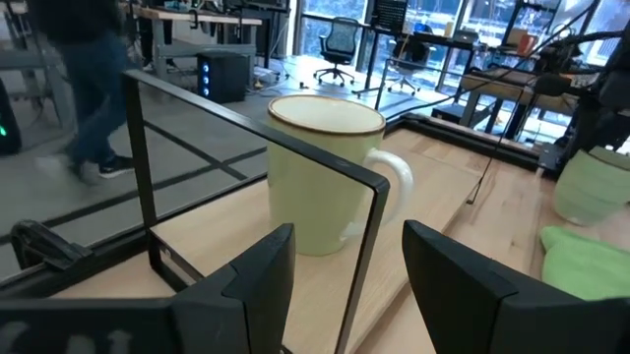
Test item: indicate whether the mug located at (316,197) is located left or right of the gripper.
left
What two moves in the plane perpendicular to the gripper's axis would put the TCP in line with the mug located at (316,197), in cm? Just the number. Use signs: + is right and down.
-1.2, 4.2
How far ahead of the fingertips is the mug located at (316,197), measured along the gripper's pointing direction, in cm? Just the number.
13.3
